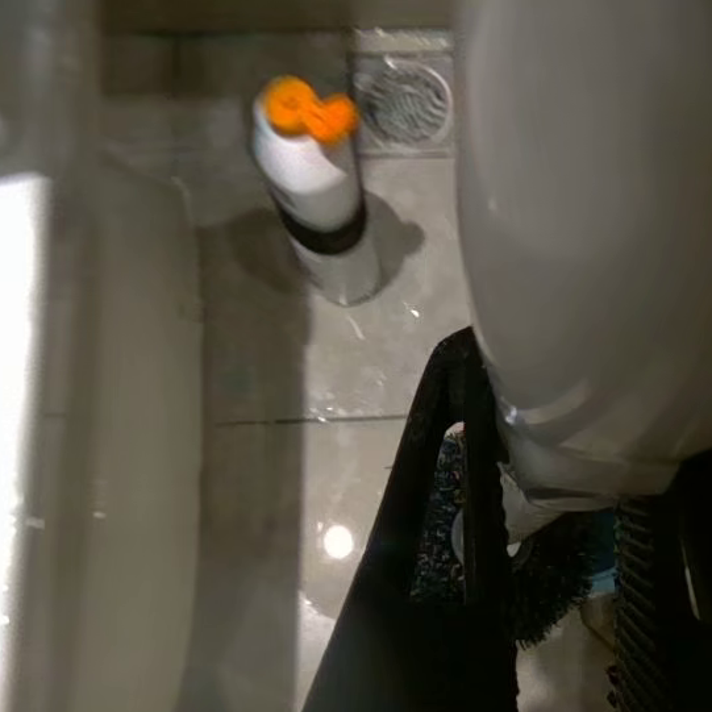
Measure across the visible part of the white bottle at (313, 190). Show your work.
Real size ≈ 5.6 cm
Endpoints: (274, 197), (360, 183)
Apparent size = √((360 − 274)² + (197 − 183)²) = 87 px
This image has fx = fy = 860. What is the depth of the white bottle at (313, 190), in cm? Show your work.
Depth = focal length × real size ÷ apparent size = 860 × 5.6 ÷ 87 = 55.4 cm
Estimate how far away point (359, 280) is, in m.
0.701
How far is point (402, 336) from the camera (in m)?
0.744
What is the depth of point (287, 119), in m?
0.503
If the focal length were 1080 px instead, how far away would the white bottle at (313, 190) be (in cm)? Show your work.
Depth = focal length × real size ÷ apparent size = 1080 × 5.6 ÷ 87 = 69.5 cm
